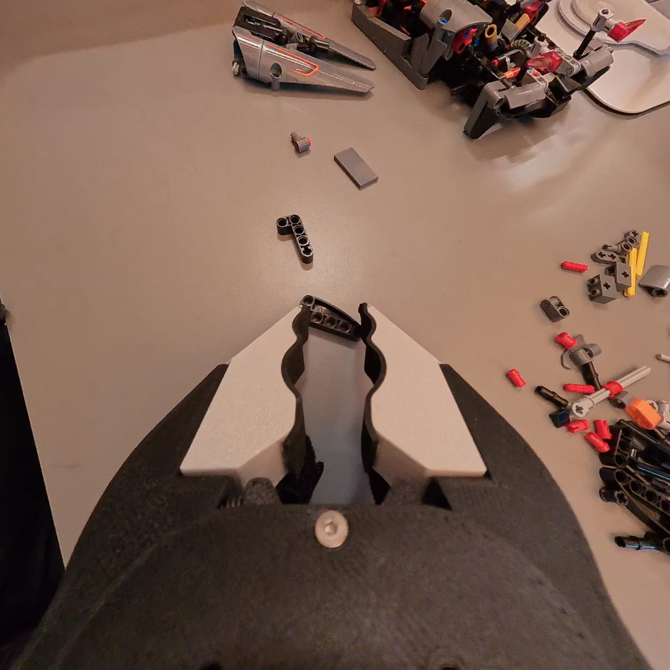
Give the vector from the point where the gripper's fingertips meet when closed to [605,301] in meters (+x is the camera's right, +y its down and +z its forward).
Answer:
(0.172, -0.007, 0.027)

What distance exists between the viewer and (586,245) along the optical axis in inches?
7.75

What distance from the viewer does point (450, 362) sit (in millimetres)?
162

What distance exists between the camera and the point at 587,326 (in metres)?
0.18

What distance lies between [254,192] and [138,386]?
13.7 cm

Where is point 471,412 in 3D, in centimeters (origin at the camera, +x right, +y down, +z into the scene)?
(3.7, 2.1, 7.7)

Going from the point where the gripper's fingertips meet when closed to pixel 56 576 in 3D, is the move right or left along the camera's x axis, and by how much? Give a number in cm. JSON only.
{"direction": "left", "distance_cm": 13.0}

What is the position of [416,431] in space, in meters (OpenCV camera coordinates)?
(0.021, 0.024, 0.072)

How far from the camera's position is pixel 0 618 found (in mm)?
136

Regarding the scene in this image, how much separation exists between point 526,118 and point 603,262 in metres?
0.14

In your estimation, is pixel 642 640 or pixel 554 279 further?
pixel 554 279

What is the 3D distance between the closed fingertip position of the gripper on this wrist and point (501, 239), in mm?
130

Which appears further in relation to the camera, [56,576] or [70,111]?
[70,111]

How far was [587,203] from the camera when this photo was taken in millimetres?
209

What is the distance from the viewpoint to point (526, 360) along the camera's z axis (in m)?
0.17

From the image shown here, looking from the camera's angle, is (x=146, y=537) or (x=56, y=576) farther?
(x=56, y=576)

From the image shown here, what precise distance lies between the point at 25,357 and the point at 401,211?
230 millimetres

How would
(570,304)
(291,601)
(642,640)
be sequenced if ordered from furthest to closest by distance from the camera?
(570,304), (642,640), (291,601)

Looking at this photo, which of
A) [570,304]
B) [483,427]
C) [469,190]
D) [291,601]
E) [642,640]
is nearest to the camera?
[291,601]

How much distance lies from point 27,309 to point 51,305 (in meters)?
0.01

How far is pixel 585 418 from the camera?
0.517 feet

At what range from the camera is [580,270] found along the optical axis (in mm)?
186

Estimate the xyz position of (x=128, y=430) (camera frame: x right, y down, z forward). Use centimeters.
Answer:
(-10.1, 4.7, 13.7)

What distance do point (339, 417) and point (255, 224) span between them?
0.425 feet

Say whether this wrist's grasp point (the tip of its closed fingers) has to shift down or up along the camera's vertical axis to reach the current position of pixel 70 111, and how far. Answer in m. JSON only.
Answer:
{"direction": "up", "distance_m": 0.139}

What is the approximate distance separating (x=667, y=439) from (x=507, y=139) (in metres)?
0.23

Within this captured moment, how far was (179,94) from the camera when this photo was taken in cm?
20.7
